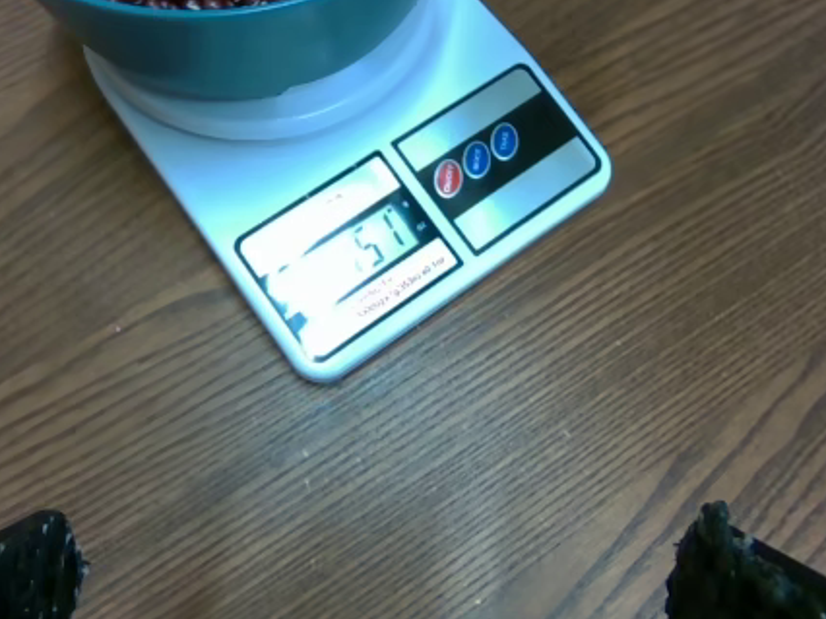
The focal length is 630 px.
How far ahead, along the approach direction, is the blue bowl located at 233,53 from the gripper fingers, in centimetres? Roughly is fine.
13 centimetres
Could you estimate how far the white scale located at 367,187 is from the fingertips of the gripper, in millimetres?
171 millimetres
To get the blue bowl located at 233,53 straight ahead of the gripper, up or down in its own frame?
Up
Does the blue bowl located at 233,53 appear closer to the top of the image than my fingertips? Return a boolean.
True
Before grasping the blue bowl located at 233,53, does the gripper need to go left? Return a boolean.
True
